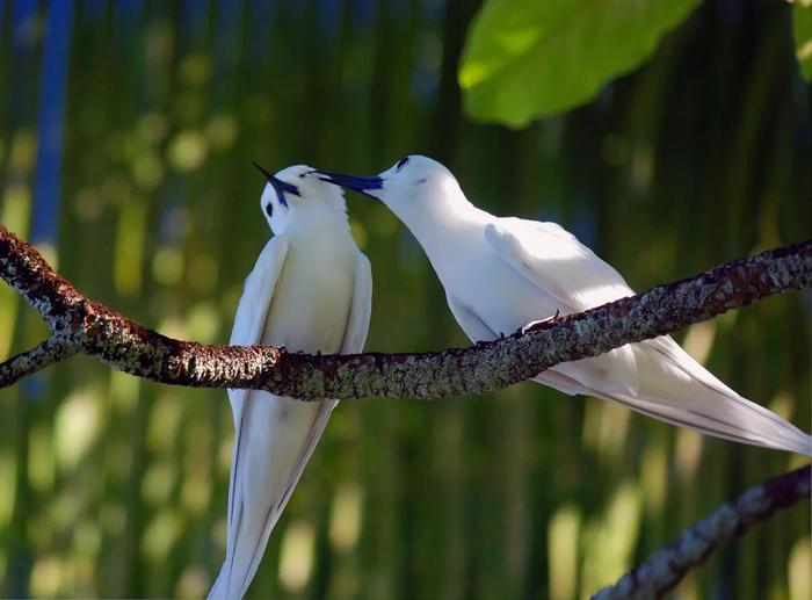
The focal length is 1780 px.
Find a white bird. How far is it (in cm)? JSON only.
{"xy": [292, 318], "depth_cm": 88.3}
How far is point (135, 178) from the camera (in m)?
1.068
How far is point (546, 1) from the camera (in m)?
0.851
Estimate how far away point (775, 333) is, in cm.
109.1
